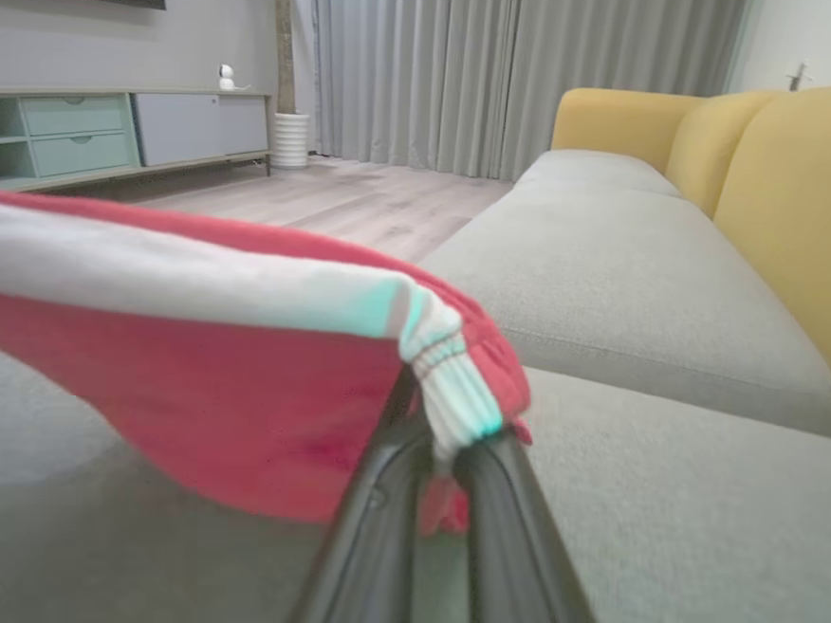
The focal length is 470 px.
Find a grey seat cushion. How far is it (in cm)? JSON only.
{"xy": [627, 302], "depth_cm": 57.4}
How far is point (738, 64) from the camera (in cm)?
266.6
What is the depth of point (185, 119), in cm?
229.8
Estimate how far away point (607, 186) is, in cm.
136.9
